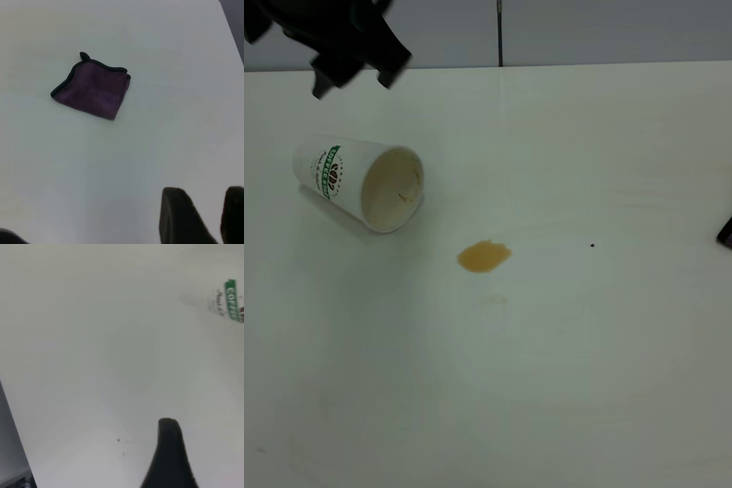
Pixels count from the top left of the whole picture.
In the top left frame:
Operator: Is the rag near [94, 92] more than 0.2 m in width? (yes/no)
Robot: No
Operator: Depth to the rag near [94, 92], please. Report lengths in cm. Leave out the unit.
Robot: 58.0
